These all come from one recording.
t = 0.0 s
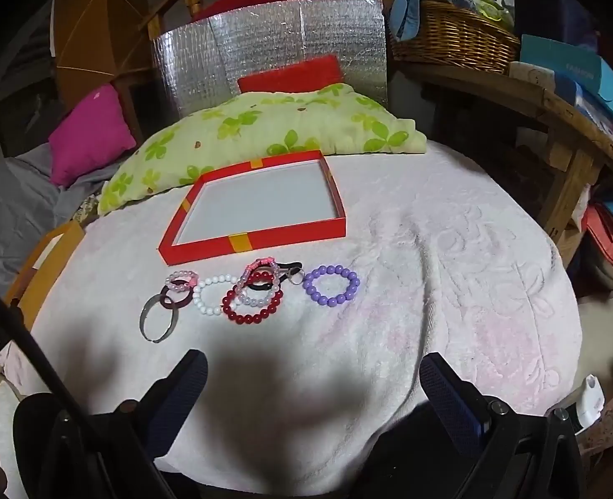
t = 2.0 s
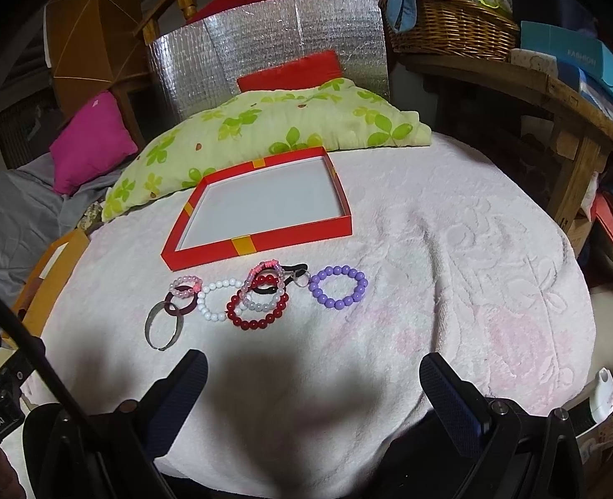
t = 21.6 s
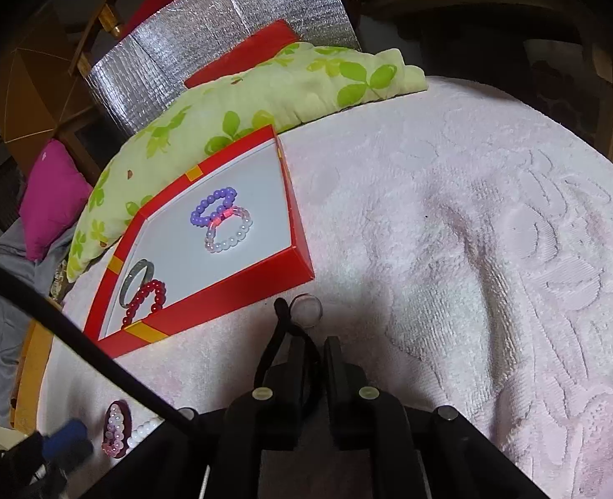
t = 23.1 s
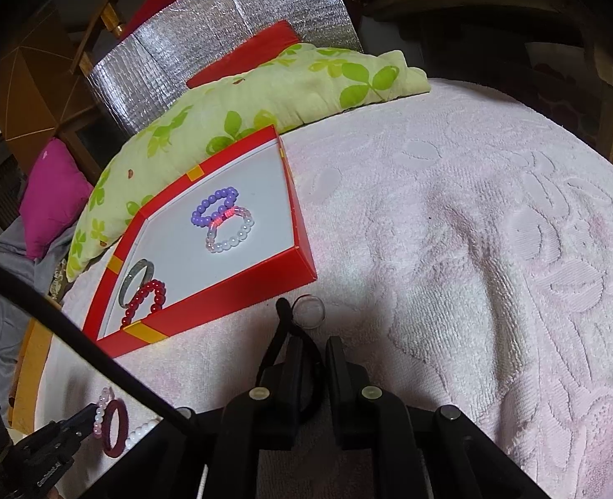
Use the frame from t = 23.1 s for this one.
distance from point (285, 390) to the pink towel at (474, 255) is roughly 4.8 inches
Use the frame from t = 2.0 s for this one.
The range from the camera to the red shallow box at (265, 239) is 12.4 inches.
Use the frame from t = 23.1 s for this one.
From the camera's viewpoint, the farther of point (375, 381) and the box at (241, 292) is the box at (241, 292).
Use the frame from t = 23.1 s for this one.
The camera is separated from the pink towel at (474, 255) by 4.8 inches.
